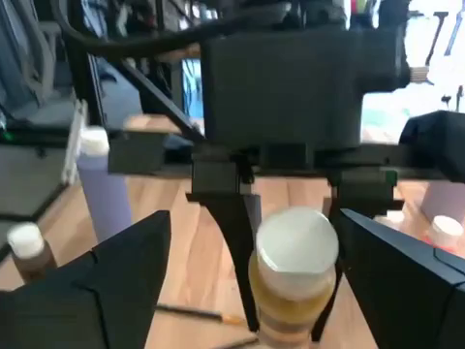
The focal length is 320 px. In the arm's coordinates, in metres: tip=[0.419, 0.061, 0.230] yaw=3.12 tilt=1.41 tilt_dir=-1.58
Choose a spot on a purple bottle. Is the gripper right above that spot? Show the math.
Purple bottle: pixel (106, 192)
Spot straight below the gripper: (260, 224)
Gap right in the image ≈ -0.157 m
Gap up in the image ≈ 0.213 m
Image right, in the arm's axes = (cos(yaw), sin(yaw)) = (cos(3.12), sin(3.12)) = (-1.000, 0.022)
Image up, in the arm's axes = (-sin(yaw), cos(yaw)) = (-0.022, -1.000)
Move = gap right × image right + gap up × image up = -0.157 × (-1.000, 0.022) + 0.213 × (-0.022, -1.000) = (0.152, -0.216) m
Target = tip + move = (0.419, 0.061) + (0.152, -0.216) = (0.571, -0.155) m
Length of the move = √(0.152² + (-0.216)²) = 0.264 m
Lined up (within 0.02 m)? 0.264 ≥ 0.02, so no
